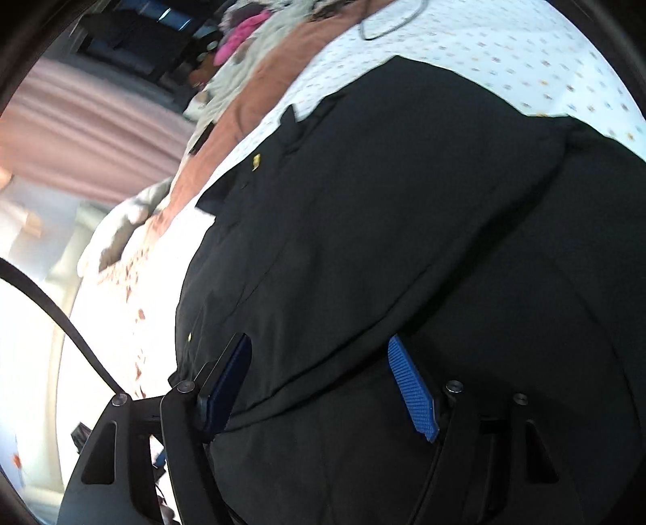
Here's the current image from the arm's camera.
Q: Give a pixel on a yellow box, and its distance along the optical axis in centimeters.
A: The camera can't see the yellow box from here.
